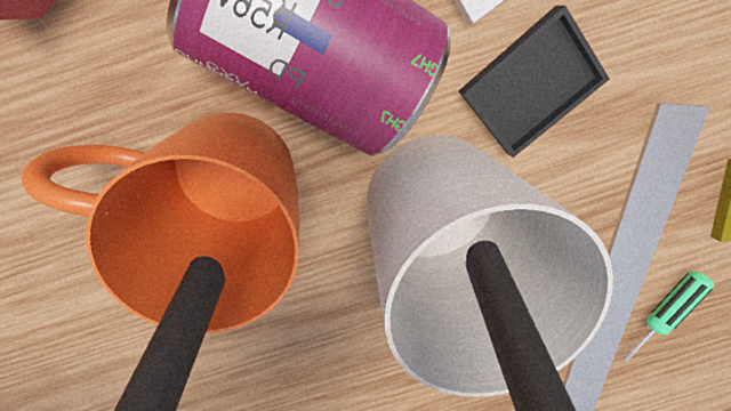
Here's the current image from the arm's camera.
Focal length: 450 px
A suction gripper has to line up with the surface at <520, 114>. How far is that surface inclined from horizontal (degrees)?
About 0 deg
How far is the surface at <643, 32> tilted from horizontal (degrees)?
About 0 deg
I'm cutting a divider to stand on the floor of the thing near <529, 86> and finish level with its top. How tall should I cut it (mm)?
About 8mm
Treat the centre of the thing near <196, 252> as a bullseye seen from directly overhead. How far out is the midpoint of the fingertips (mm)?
About 59mm
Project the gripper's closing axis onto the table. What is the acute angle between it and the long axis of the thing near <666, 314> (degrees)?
About 58 deg
